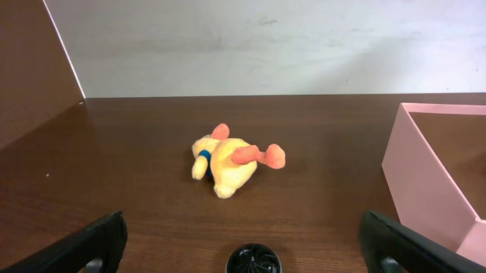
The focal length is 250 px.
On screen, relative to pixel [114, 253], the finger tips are higher.
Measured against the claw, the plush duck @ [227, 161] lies left.
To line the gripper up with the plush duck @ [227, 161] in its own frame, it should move 0.8 in to the left and 3.7 in down.
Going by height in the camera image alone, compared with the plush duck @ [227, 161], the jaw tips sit lower.
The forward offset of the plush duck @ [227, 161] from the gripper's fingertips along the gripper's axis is 7.9 in.
